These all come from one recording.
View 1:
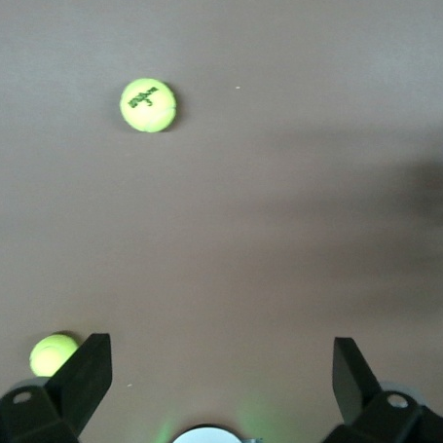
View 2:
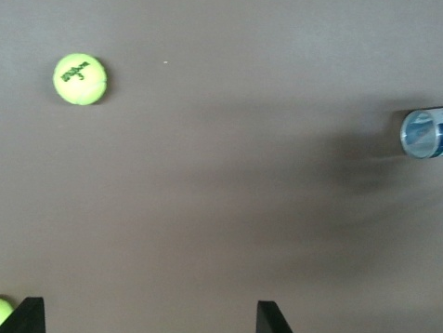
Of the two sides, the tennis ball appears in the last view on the left.
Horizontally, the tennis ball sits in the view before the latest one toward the left.
